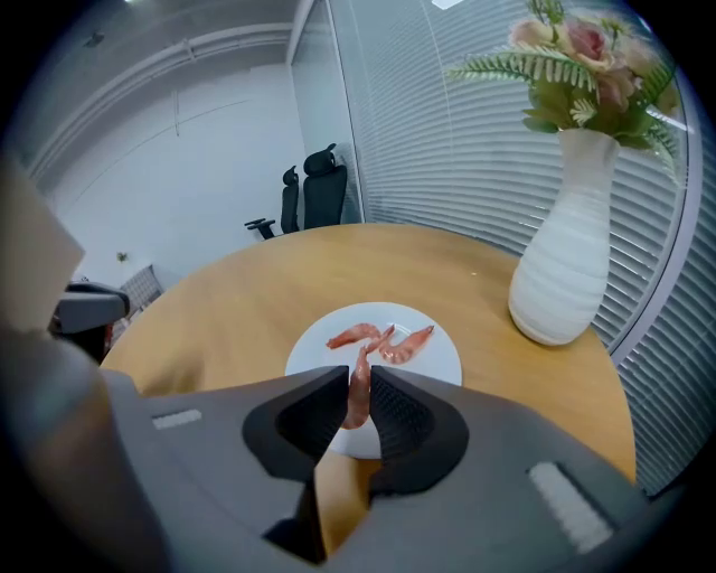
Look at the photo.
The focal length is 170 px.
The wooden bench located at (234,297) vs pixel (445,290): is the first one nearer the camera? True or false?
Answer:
False.
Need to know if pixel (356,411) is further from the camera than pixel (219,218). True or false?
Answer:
False.
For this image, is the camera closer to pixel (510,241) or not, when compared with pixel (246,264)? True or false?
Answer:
True.
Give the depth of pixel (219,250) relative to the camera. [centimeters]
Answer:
167.0 centimeters.
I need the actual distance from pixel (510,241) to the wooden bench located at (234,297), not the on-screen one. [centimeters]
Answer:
62.8 centimeters.
